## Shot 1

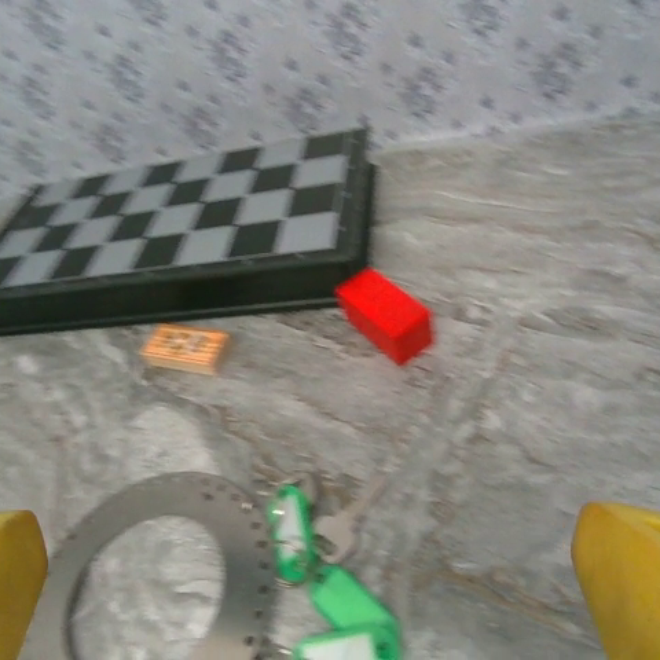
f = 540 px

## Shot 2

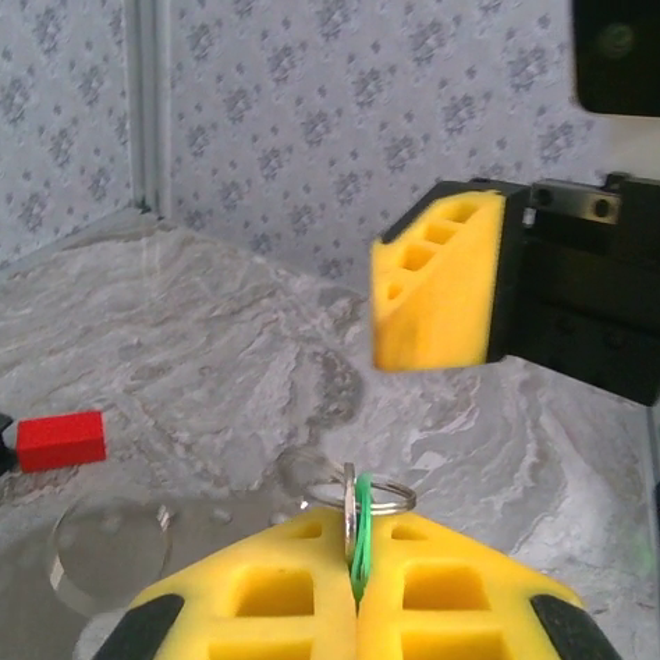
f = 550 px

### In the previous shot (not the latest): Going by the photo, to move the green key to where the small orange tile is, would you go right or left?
left

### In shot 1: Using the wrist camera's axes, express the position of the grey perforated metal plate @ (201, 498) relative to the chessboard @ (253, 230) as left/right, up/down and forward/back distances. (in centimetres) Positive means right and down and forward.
(-2.1, +17.1, -9.6)

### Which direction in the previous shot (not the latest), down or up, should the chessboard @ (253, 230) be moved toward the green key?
down

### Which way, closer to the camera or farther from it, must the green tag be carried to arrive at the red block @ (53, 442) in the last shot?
farther

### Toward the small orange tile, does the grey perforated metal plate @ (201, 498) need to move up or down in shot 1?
up

